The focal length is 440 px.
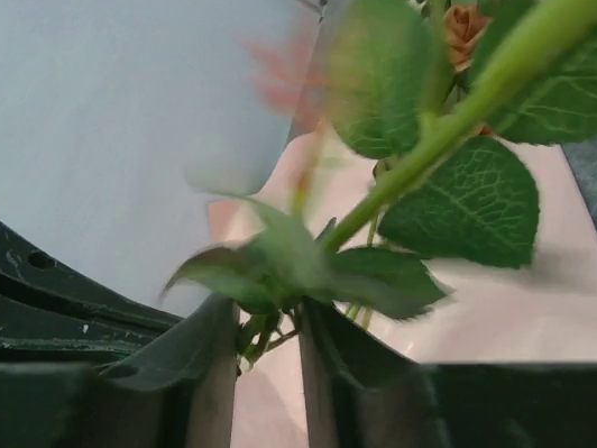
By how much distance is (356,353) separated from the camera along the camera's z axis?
0.08 m

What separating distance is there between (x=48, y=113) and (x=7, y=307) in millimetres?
529

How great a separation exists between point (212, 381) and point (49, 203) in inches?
24.71

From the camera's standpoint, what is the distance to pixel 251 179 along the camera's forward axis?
2.475 ft

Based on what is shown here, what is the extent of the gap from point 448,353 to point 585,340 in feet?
0.35

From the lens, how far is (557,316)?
31.4 centimetres

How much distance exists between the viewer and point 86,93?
0.60 metres

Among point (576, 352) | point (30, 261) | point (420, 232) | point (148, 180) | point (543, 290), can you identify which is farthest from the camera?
point (148, 180)

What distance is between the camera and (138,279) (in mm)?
680

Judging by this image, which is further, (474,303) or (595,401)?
(474,303)

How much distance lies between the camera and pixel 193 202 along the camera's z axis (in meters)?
0.71

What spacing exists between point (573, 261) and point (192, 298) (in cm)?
56.8

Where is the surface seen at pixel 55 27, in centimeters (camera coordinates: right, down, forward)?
(-32.3, -26.2, 56.2)

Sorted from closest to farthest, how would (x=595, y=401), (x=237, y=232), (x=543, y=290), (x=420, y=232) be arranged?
(x=595, y=401) → (x=420, y=232) → (x=543, y=290) → (x=237, y=232)

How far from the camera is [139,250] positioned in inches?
26.50

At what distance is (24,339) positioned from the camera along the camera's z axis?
0.14m

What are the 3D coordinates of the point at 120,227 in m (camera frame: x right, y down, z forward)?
(-0.271, 0.005, 0.652)

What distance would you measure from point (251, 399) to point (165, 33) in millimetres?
540

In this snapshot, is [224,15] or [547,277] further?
[224,15]

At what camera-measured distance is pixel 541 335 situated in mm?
319

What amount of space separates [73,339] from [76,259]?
1.799 feet

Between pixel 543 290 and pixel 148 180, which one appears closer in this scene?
pixel 543 290

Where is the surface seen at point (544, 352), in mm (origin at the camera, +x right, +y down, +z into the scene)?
(173, 90, 314)
